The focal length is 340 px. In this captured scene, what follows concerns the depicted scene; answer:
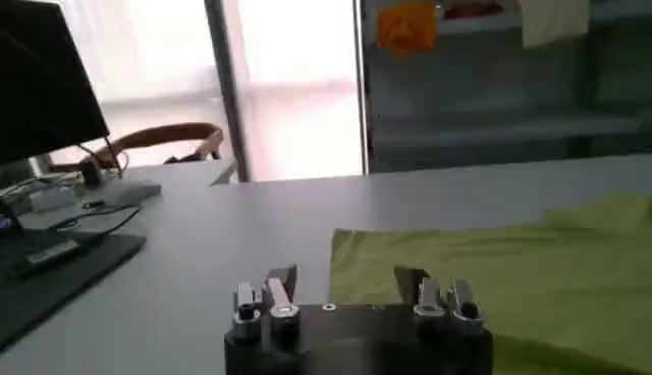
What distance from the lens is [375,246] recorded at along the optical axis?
423mm

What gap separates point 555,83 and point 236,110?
1524mm

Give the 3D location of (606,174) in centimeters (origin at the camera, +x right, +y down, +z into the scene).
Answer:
(47.3, -2.9, 56.4)

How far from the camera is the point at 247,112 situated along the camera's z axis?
1819 millimetres

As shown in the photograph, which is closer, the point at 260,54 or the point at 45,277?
the point at 45,277

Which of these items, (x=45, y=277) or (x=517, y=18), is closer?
(x=45, y=277)

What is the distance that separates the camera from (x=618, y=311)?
287mm

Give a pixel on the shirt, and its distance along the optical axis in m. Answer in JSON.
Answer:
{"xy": [530, 275], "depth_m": 0.342}

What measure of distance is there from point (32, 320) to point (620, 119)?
5.178 ft

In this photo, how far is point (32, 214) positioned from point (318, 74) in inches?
52.64

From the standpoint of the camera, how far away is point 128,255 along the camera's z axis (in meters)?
0.455

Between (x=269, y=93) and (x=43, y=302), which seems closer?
(x=43, y=302)

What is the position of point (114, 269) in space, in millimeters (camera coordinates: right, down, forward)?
(-276, 101, 433)

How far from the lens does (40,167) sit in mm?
2014

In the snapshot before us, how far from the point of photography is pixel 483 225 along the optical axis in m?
0.446

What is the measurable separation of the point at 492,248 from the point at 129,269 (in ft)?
1.485

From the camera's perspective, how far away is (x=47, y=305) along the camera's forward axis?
360 millimetres

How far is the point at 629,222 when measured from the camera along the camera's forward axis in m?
0.417
